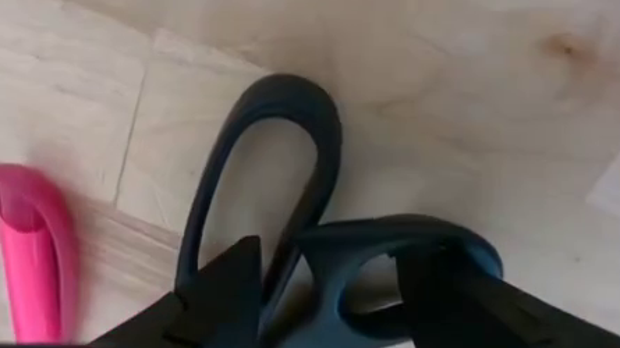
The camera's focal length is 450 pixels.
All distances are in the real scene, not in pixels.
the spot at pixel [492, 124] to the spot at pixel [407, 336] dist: 5.3 cm
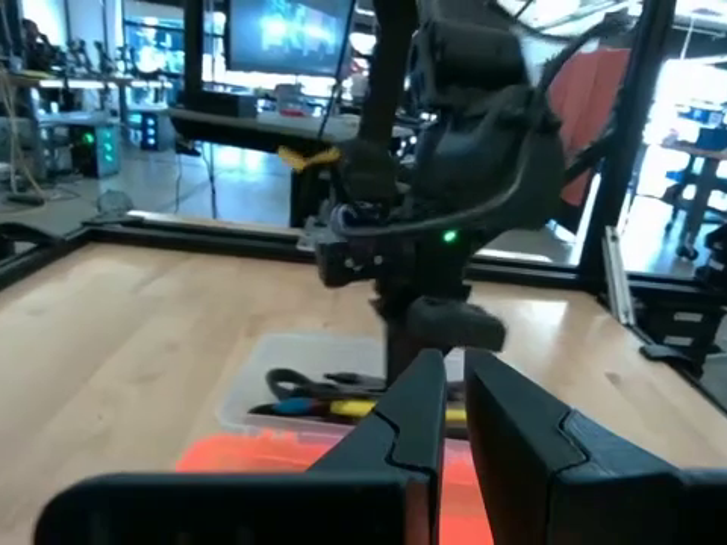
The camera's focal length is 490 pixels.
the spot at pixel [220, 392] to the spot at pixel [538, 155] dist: 30.2 cm
